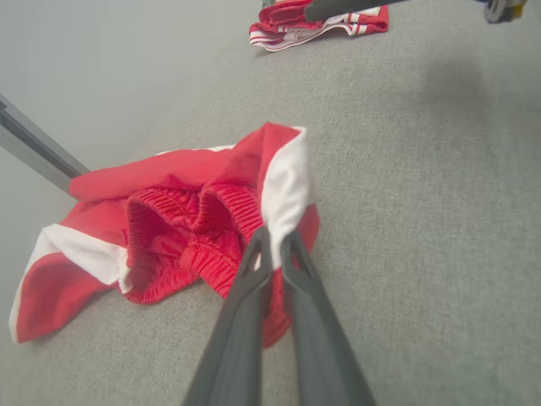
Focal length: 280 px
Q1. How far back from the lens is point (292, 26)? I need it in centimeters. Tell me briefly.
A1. Roughly 35.4 cm.

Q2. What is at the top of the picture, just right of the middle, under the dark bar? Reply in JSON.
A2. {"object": "folded cloth"}

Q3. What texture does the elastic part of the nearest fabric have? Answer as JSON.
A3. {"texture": "ribbed and gathered"}

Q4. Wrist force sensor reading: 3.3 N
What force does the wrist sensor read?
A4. 3.3 N

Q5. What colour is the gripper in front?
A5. Dark grey

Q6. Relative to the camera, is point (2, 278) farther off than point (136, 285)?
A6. yes

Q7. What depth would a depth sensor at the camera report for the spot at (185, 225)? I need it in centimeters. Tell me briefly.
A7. About 15.7 cm from the camera.

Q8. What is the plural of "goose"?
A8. Geese

